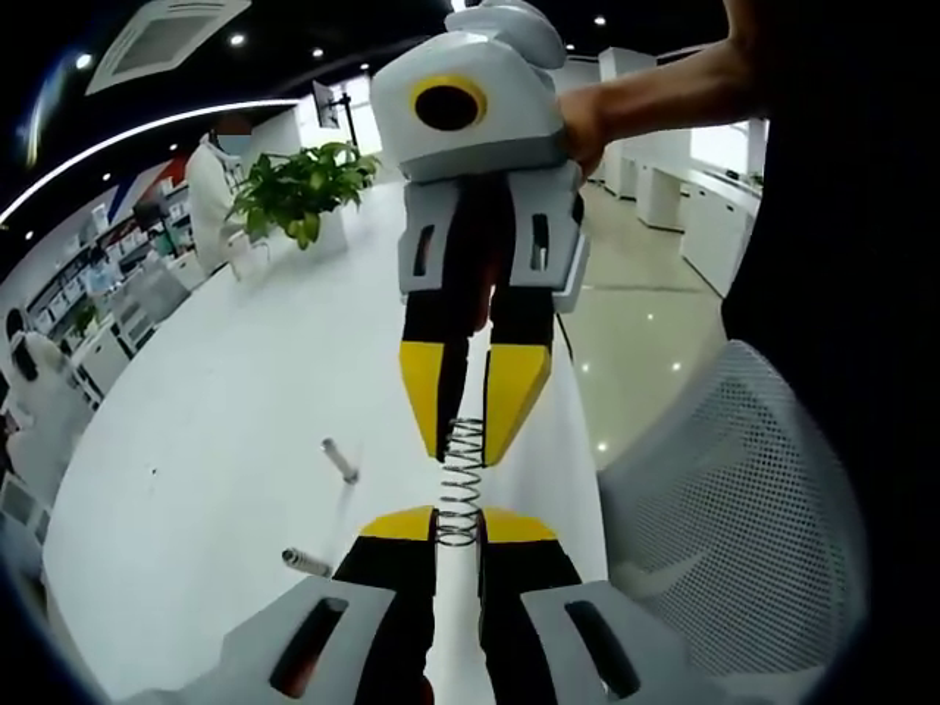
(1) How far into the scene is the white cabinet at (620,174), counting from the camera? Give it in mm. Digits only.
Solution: 3323
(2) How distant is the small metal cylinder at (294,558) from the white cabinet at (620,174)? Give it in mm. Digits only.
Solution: 4822
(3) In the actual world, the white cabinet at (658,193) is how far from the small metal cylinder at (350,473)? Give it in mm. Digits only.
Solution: 3622
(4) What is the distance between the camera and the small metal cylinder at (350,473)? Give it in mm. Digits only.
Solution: 267
